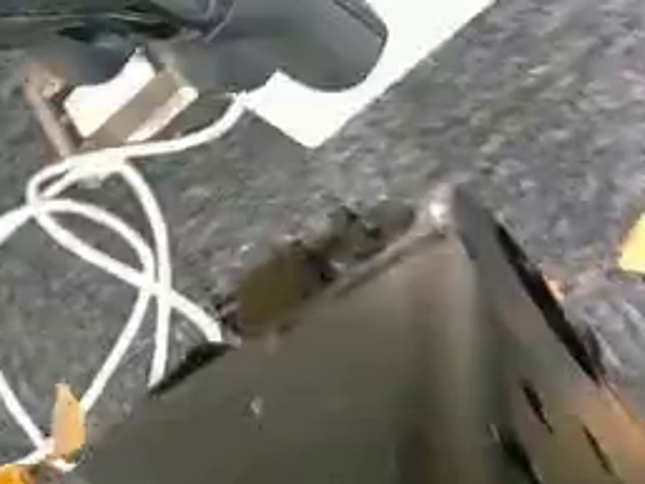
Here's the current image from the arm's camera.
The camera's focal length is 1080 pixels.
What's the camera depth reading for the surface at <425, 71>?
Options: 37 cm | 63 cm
63 cm
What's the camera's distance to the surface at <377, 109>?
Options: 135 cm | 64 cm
64 cm
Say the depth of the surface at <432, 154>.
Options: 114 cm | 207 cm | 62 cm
62 cm
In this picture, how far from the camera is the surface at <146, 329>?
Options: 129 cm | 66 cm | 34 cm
66 cm
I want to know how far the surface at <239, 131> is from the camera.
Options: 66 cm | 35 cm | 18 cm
66 cm
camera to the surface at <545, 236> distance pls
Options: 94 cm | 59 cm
59 cm
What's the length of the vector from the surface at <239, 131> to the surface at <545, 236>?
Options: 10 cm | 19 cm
19 cm
